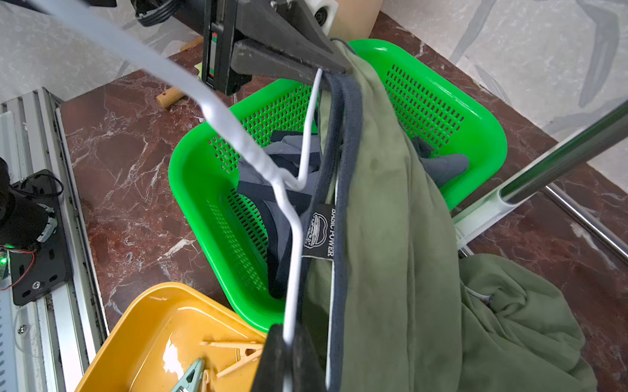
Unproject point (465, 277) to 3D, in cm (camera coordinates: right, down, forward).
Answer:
(16.9, 8.5, 31.2)

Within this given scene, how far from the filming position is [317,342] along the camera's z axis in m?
0.183

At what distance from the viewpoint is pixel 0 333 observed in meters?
0.286

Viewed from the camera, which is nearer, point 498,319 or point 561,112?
point 498,319

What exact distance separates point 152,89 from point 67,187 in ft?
0.736

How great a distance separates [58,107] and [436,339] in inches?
30.21

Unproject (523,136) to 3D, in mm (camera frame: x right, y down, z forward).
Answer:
(341, -92, 460)

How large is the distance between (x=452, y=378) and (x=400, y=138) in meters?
0.220

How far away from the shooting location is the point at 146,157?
408 millimetres

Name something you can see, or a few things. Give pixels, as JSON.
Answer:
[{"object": "white hanger", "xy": [293, 244]}]

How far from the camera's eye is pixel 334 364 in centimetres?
14.4

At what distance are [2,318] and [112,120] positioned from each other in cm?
31.8

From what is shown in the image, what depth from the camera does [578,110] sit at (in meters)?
0.440

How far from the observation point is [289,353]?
7.8cm

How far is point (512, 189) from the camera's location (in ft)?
1.068

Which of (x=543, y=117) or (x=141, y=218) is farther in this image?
(x=543, y=117)

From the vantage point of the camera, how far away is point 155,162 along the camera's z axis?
0.405 meters

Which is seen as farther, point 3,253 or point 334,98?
point 3,253
